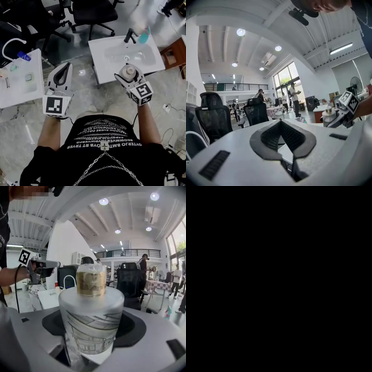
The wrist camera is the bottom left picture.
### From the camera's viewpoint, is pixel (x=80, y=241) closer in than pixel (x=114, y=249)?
Yep

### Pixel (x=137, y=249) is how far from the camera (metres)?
4.49

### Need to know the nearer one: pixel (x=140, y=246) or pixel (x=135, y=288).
pixel (x=135, y=288)

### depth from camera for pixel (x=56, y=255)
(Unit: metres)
1.21

